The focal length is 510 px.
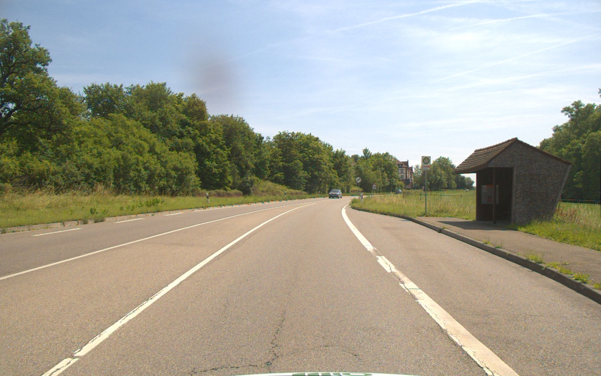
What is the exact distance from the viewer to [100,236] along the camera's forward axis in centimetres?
1631

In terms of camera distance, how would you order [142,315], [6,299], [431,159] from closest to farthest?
[142,315] < [6,299] < [431,159]

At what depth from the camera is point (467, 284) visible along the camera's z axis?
27.4ft

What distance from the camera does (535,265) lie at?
983 centimetres

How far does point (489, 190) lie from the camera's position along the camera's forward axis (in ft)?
75.8

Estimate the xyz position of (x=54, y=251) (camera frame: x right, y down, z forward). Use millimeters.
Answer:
(-6212, 1560, 12534)

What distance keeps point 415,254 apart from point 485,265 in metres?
1.95

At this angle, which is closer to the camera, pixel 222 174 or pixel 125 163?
pixel 125 163

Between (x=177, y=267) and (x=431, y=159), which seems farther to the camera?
(x=431, y=159)

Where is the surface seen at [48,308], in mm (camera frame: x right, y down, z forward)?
(-3351, 1531, 6593)

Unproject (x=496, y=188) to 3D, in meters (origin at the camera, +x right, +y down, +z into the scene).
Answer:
(8.44, 0.17, 22.31)

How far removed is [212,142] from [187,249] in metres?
49.5

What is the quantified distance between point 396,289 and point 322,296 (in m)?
1.28

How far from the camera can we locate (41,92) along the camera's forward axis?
33.1 metres

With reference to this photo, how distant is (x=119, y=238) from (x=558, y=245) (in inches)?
493

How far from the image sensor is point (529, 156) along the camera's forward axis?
60.9 feet

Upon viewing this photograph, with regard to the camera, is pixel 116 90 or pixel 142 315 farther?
pixel 116 90

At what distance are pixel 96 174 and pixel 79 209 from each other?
11133mm

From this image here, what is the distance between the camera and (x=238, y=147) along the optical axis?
216 feet

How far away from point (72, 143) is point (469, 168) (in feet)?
86.3

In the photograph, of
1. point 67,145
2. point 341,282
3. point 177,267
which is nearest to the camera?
point 341,282

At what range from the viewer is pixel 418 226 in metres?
21.7

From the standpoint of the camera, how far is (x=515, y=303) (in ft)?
22.9
